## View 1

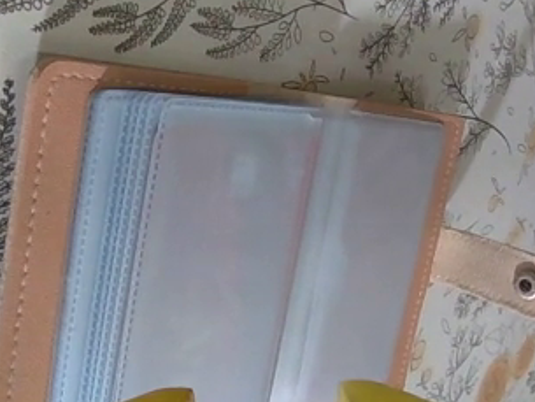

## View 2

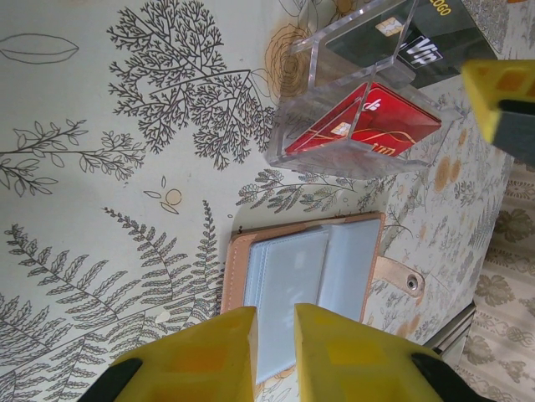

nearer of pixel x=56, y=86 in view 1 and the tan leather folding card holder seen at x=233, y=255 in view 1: pixel x=56, y=86 in view 1
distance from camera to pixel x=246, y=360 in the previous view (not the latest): 0.178 metres
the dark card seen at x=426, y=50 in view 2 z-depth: 0.166 metres
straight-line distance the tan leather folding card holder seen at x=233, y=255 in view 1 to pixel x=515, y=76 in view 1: 0.182 metres
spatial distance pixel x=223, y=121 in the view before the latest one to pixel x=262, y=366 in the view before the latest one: 0.071 metres
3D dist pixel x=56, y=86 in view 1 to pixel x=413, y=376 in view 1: 0.219 metres
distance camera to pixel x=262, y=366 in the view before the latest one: 0.184 metres
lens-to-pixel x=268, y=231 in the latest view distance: 0.180 metres
